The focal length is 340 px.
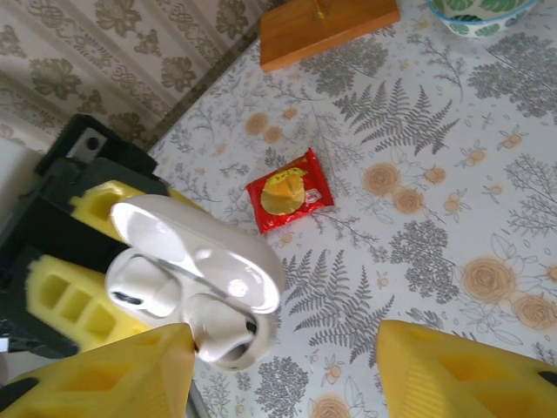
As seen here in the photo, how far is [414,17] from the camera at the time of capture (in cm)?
45.2

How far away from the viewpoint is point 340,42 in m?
0.49

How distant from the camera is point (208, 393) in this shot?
38.4 centimetres

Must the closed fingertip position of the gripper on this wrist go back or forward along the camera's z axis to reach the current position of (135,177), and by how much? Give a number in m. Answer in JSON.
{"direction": "forward", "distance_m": 0.038}

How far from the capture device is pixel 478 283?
0.31 metres

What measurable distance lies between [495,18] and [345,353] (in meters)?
0.37

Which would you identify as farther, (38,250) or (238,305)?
(38,250)

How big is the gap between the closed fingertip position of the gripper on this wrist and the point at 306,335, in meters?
0.28

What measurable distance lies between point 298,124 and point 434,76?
18.0cm

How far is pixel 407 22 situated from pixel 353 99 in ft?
0.43

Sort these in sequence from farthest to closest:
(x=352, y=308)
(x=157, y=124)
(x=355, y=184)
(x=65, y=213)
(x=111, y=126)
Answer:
(x=157, y=124) → (x=111, y=126) → (x=355, y=184) → (x=352, y=308) → (x=65, y=213)

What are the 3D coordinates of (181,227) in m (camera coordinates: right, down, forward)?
(-0.028, 0.005, 0.096)

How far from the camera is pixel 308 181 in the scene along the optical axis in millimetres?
410

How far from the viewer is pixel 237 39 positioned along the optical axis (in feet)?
2.14

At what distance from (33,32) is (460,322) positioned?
0.65 metres

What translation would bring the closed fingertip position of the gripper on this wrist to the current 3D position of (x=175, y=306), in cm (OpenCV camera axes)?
(-3.4, -0.5, 1.2)

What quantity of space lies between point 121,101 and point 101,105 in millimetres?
34

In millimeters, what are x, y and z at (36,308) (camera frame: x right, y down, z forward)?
(-86, 35, 118)

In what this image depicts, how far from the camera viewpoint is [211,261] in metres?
0.10

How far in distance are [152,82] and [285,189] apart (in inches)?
14.52

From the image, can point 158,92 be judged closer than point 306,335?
No

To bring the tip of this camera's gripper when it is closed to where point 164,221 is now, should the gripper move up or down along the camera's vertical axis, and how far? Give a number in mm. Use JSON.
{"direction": "up", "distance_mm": 32}

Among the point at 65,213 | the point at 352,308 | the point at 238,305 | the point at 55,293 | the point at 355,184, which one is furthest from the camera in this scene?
the point at 355,184

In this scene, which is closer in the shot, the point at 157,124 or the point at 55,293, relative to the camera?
the point at 55,293

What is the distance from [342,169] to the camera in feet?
1.36

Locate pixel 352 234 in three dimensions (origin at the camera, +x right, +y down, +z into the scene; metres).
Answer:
(0.080, 0.029, 0.378)

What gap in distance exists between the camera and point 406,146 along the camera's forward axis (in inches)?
15.27
